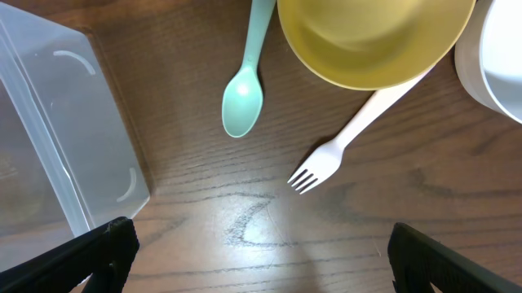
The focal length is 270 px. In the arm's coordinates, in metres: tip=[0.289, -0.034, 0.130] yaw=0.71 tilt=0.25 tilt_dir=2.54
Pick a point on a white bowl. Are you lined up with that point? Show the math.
White bowl: at (481, 73)
Spot straight below the gripper: (270, 154)
Error right in the picture ≈ 0.137 m
Error up in the picture ≈ 0.067 m
Picture right, in the arm's axes = (cos(yaw), sin(yaw)) = (cos(0.71), sin(0.71)) = (0.758, 0.652)
Picture up, in the arm's axes = (-sin(yaw), cos(yaw)) = (-0.652, 0.758)
Move = error right · picture right + error up · picture up = 0.137 · (0.758, 0.652) + 0.067 · (-0.652, 0.758) = (0.060, 0.140) m
New position = tip + move = (0.289, -0.034) + (0.060, 0.140) = (0.349, 0.106) m
Length of the move = √(0.060² + 0.140²) = 0.152 m
Lined up (within 0.02 m)? 0.152 ≥ 0.02, so no
